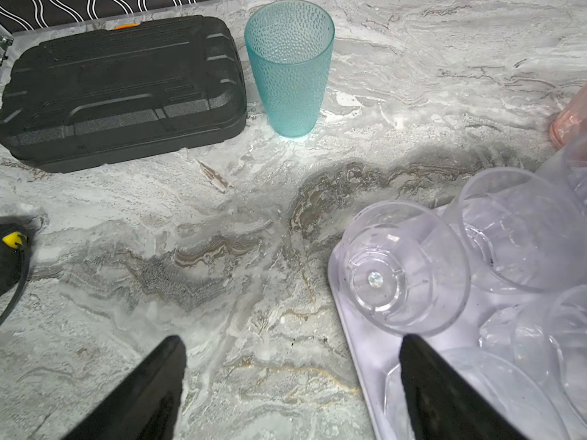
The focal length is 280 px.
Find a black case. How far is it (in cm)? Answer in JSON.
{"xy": [117, 95], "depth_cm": 28.8}
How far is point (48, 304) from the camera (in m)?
0.272
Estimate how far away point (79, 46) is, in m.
0.321
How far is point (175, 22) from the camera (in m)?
0.330
